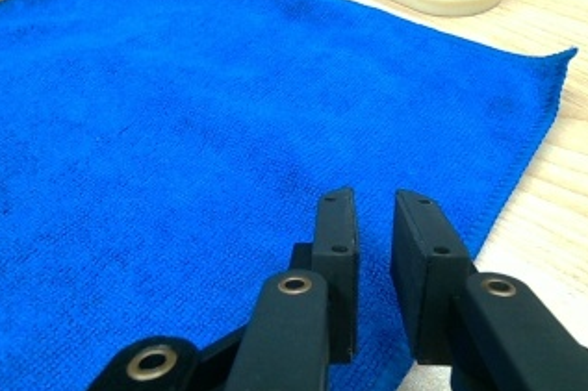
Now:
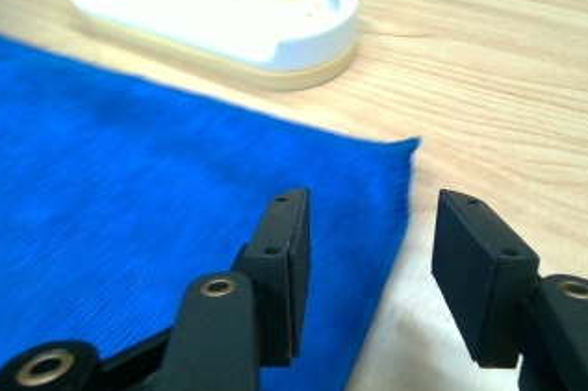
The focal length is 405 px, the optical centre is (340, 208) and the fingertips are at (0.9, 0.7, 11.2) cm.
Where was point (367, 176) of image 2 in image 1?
[519, 81]
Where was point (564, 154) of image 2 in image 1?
out of view
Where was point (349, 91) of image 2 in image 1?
[498, 23]
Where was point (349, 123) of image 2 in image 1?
[501, 43]
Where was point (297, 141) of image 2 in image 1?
[455, 50]
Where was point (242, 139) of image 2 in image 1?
[407, 45]
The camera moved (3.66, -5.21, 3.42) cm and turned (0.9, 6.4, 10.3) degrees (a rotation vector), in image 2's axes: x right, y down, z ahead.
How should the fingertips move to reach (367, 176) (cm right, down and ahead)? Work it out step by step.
Same point in image 1: (519, 81)
Lens distortion: small
Without the rotation = (519, 81) rotated by (-0.9, -6.4, -10.3) degrees = (443, 68)
Shift in y = 68 - 176 = -108 px
Pixels from centre = 68 - 208 = -140 px
Depth = (focal length * move down - pixels from centre * move ahead) / shift = (405 * (-5.21) - (-140) * 3.42) / (-108) = (-2110.05 - (-478.8)) / (-108) = -1631.25 / (-108) = 15.1 cm
Right of the camera = (x - centre x) * depth / focal length = (367 - 340) * 15.1 / 405 = 1.0 cm
Down from the camera = (y - centre y) * depth / focal length = (176 - 208) * 15.1 / 405 = -1.2 cm
Offset = (right, down, depth) - fingertips = (1.0, -1.2, 15.1) - (0.9, 0.7, 11.2) = (0.1, -1.9, 3.9) cm
Is that point where the fingertips would close? no
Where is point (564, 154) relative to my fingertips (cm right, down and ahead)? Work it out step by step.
Same point in image 1: out of view, so can't triangulate
Depth by eye ≈ 16.0 cm
Right of the camera = (x - centre x) * depth / focal length = (564 - 340) * 16.0 / 405 = 8.8 cm
Down from the camera = (y - centre y) * depth / focal length = (154 - 208) * 16.0 / 405 = -2.1 cm
Offset = (right, down, depth) - fingertips = (8.8, -2.1, 16.0) - (0.9, 0.7, 11.2) = (7.9, -2.8, 4.8) cm
Is that point where the fingertips would close? no
